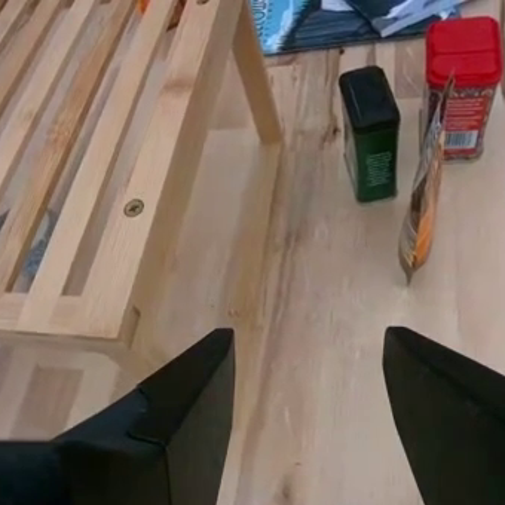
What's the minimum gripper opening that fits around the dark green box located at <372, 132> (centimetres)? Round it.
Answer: 4 cm
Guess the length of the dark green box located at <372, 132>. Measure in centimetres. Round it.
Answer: 10 cm
